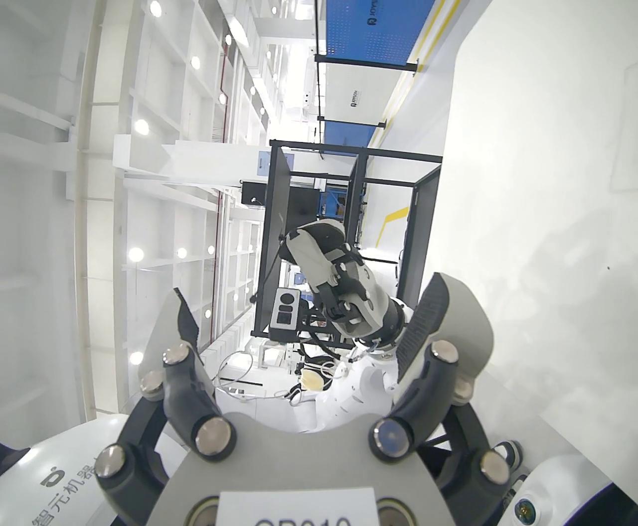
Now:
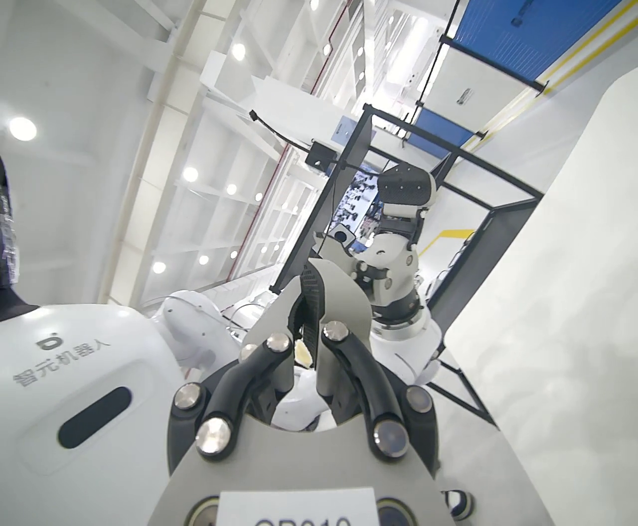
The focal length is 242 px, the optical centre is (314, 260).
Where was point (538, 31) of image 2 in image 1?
[394, 21]
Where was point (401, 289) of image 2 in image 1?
moved
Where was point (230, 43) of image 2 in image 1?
[130, 122]
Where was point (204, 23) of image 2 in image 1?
[98, 113]
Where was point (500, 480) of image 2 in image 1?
[529, 414]
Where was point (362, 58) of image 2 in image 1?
[256, 95]
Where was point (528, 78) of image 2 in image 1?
[400, 64]
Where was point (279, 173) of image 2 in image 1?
[222, 221]
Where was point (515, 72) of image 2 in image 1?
[388, 63]
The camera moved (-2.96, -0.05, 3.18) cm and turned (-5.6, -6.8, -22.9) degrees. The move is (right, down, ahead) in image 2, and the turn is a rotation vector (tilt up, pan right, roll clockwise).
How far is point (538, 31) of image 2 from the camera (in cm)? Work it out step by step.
In image 1: (394, 21)
Lens distortion: too large to triangulate
Estimated depth ≈ 164.4 cm
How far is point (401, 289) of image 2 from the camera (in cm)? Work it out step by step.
In image 1: it moved, so can't triangulate
Estimated depth ≈ 25.3 cm
